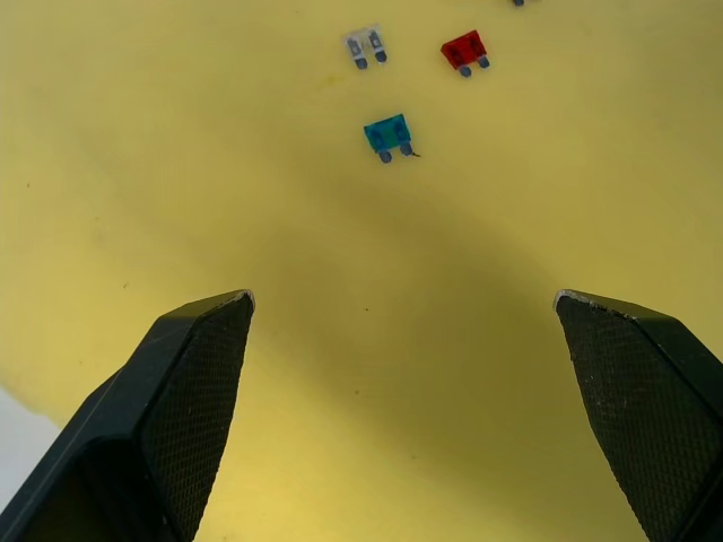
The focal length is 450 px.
Operator: How far back from the lens is the spot at (662, 407), in centimeters?
Robot: around 6.7 centimetres
Operator: Estimate the real-world distance between the spot at (659, 447) and the spot at (676, 352). [centimeters]
Robot: around 1.5 centimetres
Operator: Tell me if the spot at (676, 352) is beyond 10 centimetres from the camera. Return a boolean.
Robot: false
Operator: Let me know whether the spot at (687, 446) is farther from the camera than 3 centimetres. Return a boolean.
Robot: true
Operator: Using depth, how far is the spot at (102, 391) from the spot at (628, 309), in centimeters?
Robot: around 8.8 centimetres
